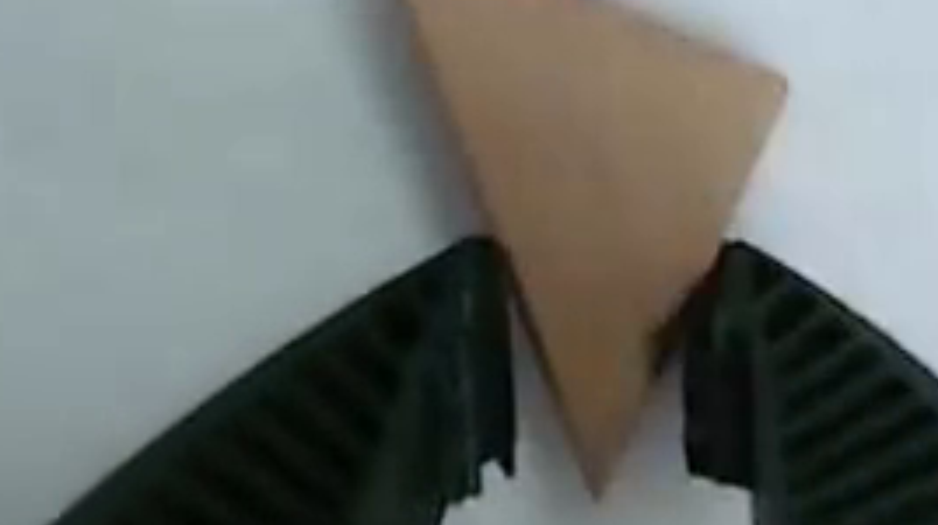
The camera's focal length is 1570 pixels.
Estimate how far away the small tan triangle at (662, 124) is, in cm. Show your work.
Physical size ≈ 2.5 cm
Edges: (478, 197), (781, 78)
Size in the image = √((781 - 478)² + (197 - 78)²) = 326 px
Distance from the camera = focal length · physical size / size in the image = 1570 · 2.5 / 326 = 12.0 cm
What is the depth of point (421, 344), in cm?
11.5
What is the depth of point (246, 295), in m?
0.125
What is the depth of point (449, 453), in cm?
11.7
